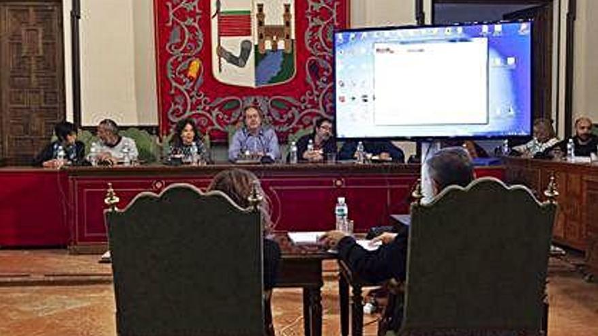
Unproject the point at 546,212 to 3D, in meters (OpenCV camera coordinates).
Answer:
(0.87, 0.16, 2.94)

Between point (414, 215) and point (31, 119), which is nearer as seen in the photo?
point (414, 215)

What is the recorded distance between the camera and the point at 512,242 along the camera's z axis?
2.93m

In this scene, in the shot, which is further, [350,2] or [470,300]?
[350,2]

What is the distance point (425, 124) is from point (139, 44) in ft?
15.2

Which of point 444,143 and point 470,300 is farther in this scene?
point 444,143

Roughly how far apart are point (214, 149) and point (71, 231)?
6.91 feet

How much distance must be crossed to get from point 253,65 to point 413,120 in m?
3.93

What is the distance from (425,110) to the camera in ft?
15.7

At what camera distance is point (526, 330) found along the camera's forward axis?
3.02 metres

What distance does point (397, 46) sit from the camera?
4.83m

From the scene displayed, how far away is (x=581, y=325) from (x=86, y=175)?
4.02m

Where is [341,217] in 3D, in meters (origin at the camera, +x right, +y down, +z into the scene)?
(0.21, 0.24, 3.99)

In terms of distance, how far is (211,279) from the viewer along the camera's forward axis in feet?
9.50

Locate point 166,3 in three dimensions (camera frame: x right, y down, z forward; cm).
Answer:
(-134, -167, 845)

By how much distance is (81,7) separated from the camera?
8.53m

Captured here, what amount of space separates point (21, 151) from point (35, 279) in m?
3.20

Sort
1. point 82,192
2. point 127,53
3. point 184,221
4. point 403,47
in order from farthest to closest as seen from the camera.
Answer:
point 127,53 → point 82,192 → point 403,47 → point 184,221

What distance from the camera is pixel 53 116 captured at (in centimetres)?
877

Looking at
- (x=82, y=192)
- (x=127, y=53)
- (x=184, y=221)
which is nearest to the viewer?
(x=184, y=221)

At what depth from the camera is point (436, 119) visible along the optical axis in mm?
4793

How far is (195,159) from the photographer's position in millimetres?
7086

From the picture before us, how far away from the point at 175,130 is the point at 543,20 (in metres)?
4.41
